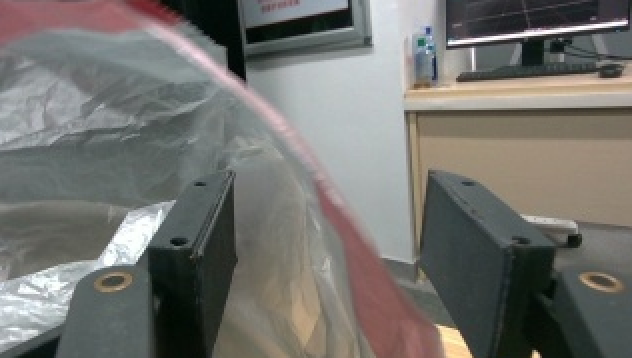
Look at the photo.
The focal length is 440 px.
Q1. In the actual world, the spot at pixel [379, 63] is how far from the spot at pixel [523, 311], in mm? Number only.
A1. 1542

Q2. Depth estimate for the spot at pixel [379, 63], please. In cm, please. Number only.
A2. 154.3

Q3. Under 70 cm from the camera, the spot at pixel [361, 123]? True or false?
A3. False.

